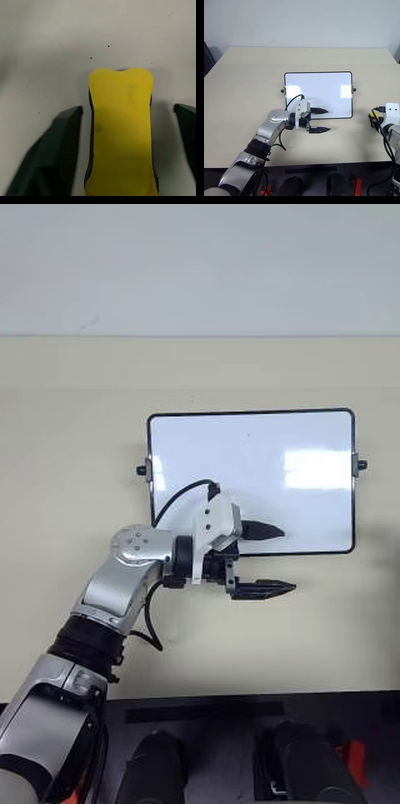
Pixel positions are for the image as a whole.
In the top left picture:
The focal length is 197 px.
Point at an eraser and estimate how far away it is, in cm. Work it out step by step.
Location: (121, 137)
Endpoints: (91, 139), (151, 139)
Span in the image = 151 - 91 = 60 px
Actual span ≈ 2.8 cm
Distance from the camera = focal length · actual span / span in the image = 197 · 2.8 / 60 = 9.2 cm
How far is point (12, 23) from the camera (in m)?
0.13
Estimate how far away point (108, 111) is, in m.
0.09
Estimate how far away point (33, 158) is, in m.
0.07
